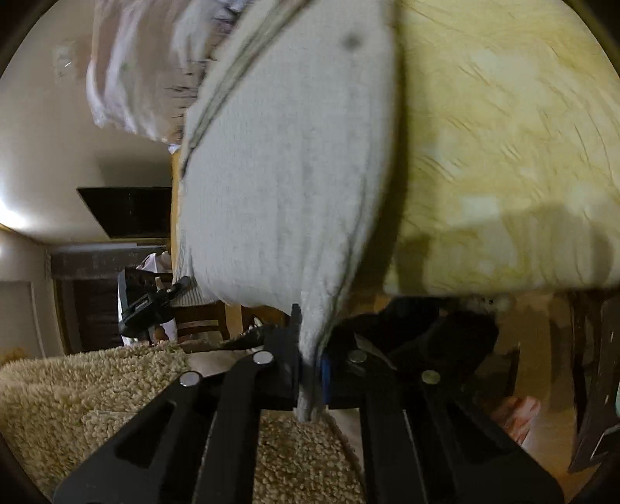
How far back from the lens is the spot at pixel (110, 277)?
288 cm.
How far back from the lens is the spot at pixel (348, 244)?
9 cm.
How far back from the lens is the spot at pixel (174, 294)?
34 cm.
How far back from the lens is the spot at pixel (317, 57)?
11 cm.
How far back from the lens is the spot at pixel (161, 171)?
100 cm.
